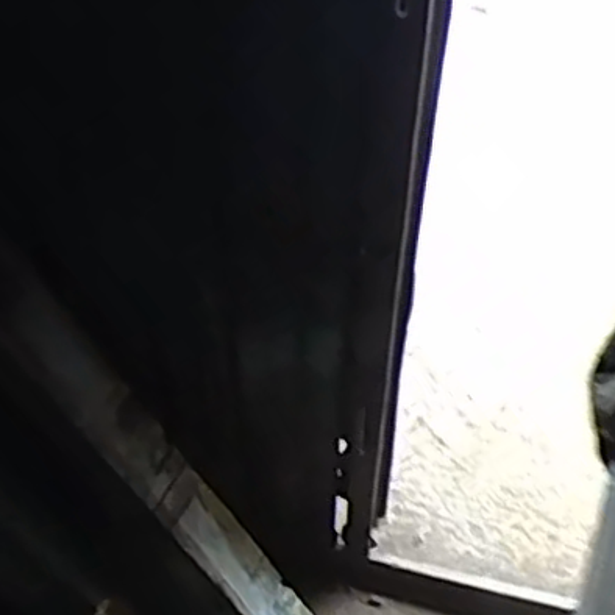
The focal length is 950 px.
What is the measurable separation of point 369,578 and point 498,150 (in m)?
0.492

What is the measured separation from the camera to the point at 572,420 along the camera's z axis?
1.110 meters

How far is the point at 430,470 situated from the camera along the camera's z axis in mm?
1053

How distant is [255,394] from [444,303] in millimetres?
481

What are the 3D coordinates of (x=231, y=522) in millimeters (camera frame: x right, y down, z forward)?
(-62, 175, 765)

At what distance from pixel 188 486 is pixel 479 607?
1.192ft

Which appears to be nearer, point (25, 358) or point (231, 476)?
point (25, 358)

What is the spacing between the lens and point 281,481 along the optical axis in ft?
2.888

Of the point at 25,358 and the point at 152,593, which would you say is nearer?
the point at 25,358

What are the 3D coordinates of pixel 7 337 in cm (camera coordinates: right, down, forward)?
(-20.8, 2.1, 65.0)

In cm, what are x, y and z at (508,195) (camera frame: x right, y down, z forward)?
(23.4, -13.0, 112.0)

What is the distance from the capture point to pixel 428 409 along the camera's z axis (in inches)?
45.56

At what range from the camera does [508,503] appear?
102.7 cm

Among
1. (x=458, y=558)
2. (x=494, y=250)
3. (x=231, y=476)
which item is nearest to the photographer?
(x=231, y=476)

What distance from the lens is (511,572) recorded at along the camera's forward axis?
964mm

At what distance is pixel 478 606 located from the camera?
92.3 cm

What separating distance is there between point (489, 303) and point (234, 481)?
45.1 centimetres

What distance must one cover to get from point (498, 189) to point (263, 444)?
1.484ft

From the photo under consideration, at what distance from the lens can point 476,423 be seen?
1103 mm

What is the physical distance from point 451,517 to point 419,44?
65.3cm

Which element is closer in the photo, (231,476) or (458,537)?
(231,476)

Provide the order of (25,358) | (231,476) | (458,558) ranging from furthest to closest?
1. (458,558)
2. (231,476)
3. (25,358)

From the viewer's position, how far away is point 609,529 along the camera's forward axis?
0.320 m
